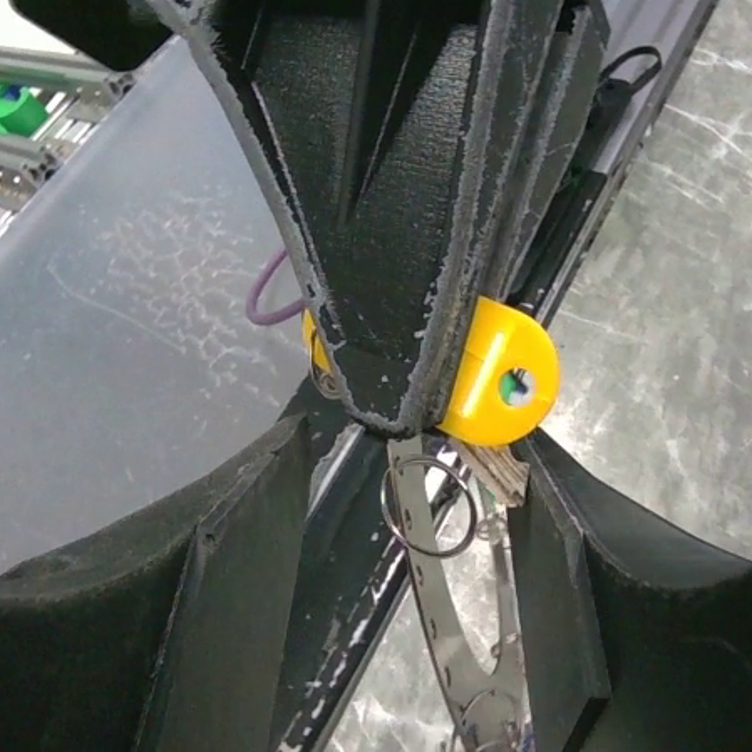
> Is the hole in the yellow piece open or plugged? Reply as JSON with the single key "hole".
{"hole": "open"}
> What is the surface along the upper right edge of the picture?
A grey floor with white streaks
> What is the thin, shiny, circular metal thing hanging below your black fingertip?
A metal key ring
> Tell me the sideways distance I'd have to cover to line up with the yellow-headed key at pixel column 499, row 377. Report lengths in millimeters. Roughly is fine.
16 mm to the right, approximately.
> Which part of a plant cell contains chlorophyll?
The chloroplast
